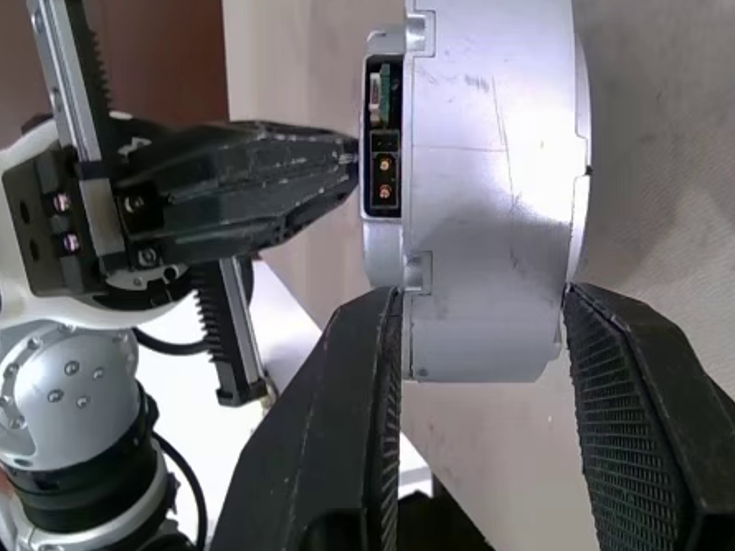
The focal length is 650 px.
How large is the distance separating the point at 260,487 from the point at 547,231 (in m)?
0.055

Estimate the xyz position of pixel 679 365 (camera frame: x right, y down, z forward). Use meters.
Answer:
(0.035, 0.010, 0.070)

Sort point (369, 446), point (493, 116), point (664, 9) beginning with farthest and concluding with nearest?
point (664, 9) → point (493, 116) → point (369, 446)

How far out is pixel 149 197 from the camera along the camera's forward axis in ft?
0.524

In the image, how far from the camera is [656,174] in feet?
0.437

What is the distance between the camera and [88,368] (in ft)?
0.845

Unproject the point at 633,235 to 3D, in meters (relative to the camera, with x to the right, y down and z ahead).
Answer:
(0.060, -0.009, 0.142)

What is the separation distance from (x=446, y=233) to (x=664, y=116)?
0.207 ft

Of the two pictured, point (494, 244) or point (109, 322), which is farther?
point (109, 322)

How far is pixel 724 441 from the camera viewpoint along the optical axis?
62mm

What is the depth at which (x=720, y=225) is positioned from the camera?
12.0 centimetres

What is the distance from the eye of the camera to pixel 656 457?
0.064 m

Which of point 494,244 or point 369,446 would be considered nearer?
point 369,446

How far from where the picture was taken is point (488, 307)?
0.103 m

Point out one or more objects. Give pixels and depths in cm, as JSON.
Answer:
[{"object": "motor housing", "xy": [496, 226], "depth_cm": 9.8}]

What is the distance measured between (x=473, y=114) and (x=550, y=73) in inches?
0.57

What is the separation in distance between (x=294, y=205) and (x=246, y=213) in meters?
0.013

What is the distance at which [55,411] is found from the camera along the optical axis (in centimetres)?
25.5
